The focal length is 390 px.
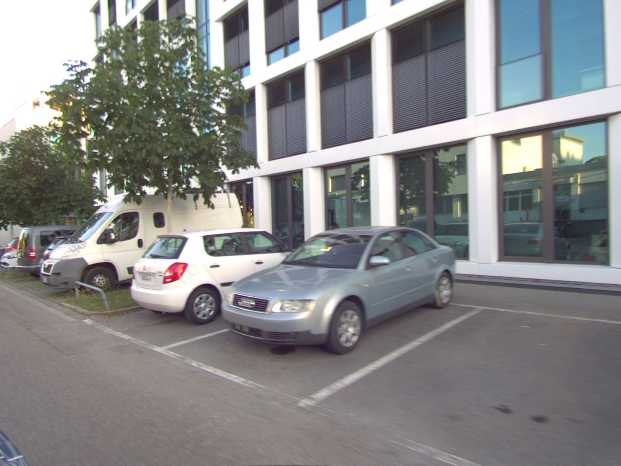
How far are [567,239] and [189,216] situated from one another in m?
9.25

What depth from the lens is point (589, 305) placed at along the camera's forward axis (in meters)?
6.33

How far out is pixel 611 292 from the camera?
7.35m

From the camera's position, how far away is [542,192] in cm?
878

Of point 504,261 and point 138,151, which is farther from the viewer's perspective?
point 504,261

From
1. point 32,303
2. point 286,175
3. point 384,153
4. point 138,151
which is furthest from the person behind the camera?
point 286,175

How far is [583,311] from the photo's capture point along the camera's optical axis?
6.03m

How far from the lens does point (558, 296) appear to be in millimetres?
7060

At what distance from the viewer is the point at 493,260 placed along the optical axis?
30.0 ft

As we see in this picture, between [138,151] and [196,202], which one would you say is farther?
[196,202]

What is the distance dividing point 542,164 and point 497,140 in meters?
1.13

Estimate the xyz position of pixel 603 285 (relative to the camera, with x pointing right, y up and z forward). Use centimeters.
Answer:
(568, -99, 784)

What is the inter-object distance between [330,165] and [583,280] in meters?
7.36

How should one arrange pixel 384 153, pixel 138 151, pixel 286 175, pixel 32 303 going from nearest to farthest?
pixel 138 151 < pixel 32 303 < pixel 384 153 < pixel 286 175

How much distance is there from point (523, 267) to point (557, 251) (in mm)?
749

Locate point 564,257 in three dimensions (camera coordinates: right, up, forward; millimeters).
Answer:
(5385, -506, 8551)

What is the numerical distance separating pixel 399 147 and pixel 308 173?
3432mm

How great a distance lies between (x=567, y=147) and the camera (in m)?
8.44

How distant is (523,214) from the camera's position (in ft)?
29.7

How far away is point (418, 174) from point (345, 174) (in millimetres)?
4799

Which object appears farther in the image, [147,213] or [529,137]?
[147,213]

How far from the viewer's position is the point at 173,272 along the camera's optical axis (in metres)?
5.86

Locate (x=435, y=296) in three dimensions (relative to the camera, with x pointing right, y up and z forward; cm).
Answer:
(198, -98, 627)
